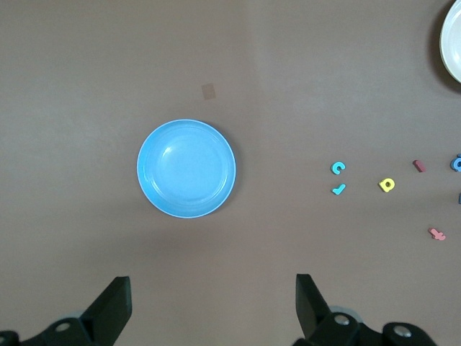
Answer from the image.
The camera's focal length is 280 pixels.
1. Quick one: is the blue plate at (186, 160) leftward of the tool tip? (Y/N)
Y
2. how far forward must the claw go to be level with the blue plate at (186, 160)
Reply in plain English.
The approach-axis offset between the TCP and the blue plate at (186, 160) is 41.5 centimeters.
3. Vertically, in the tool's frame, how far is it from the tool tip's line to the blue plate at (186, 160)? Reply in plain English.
Relative to where the jaws point in the wrist view, the blue plate at (186, 160) is 5.8 centimeters up.
